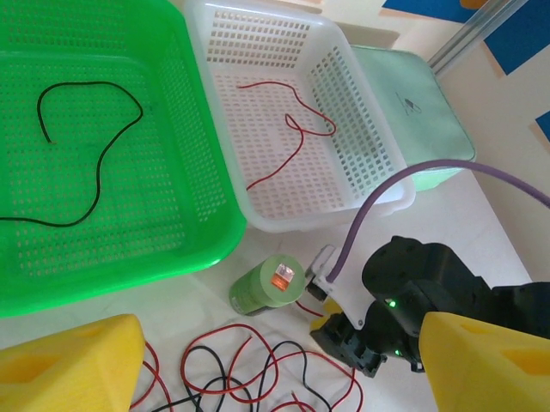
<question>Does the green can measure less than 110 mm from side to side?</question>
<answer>Yes</answer>
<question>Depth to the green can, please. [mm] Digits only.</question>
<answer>327</answer>
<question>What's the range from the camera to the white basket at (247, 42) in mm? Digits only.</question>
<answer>521</answer>
